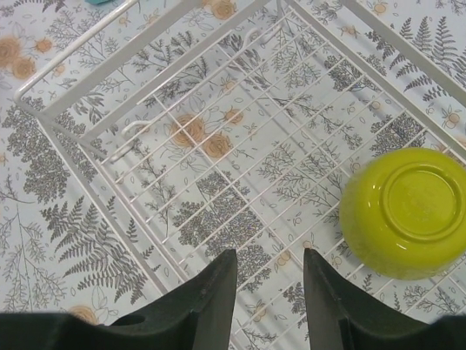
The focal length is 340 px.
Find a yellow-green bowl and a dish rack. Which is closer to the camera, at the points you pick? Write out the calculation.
Yellow-green bowl: pixel (409, 208), depth ~ 24.7 cm
Dish rack: pixel (209, 180), depth ~ 37.0 cm
Compare the depths: 24.7 < 37.0
Closer to the camera: yellow-green bowl
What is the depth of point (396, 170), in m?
0.252
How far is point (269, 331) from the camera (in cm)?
33.2
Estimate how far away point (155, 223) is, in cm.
36.7
